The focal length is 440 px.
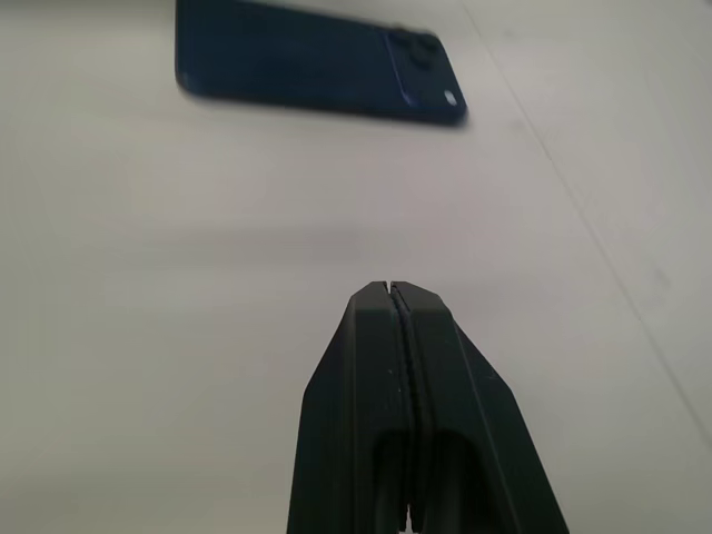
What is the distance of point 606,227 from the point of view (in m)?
0.237

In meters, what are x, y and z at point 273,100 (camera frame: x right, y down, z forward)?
(-0.037, -0.079, 0.208)

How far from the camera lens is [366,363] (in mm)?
66

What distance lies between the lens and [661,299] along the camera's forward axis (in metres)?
0.220

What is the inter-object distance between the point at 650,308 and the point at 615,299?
0.020m

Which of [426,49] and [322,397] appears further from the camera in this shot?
[426,49]

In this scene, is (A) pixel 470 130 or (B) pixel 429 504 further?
(A) pixel 470 130

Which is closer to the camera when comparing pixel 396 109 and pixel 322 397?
pixel 322 397

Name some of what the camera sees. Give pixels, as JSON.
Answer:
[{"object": "phone", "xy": [313, 69]}]

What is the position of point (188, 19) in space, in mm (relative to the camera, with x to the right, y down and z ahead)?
(-78, -120, 211)

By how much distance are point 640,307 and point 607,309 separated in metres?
0.021

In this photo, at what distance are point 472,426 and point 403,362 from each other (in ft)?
0.045

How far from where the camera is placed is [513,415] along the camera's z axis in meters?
0.063

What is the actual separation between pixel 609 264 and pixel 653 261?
1.24 inches

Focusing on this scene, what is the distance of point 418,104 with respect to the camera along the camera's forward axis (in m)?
0.237

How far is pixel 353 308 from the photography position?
0.079 metres

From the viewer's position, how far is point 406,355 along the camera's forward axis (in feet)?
0.222

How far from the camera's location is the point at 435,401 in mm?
61
